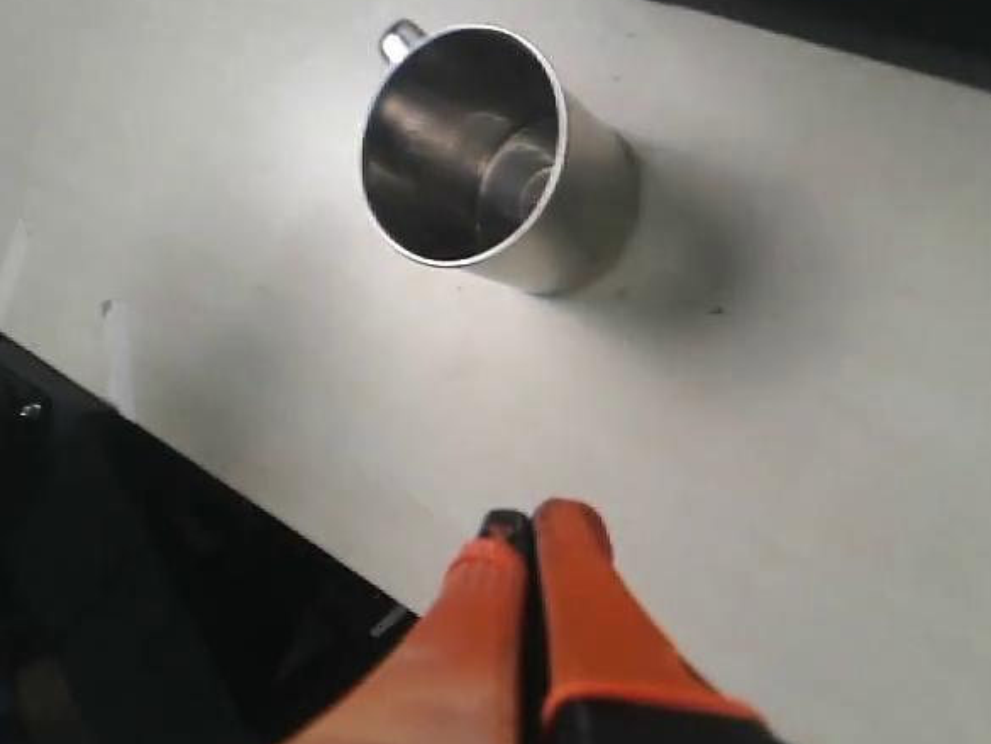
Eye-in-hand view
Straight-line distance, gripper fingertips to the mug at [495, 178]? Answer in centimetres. 27.4 cm
